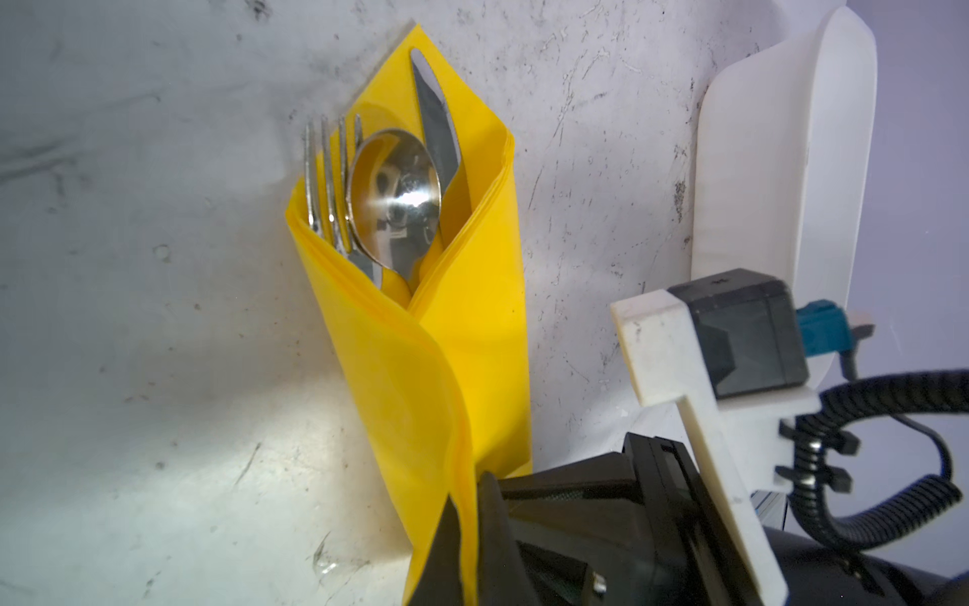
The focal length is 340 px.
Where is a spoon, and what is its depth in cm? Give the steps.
Position in the image: (395, 188)
Endpoints: (348, 209), (439, 210)
Size in the image = √((439 − 348)² + (210 − 209)²) = 91 px
True size ≈ 3.1 cm
Depth = focal length × true size ÷ size in the image = 340 × 3.1 ÷ 91 = 11.6 cm
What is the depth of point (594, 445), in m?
0.23
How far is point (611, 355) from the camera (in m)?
0.22
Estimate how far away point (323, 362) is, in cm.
12.4
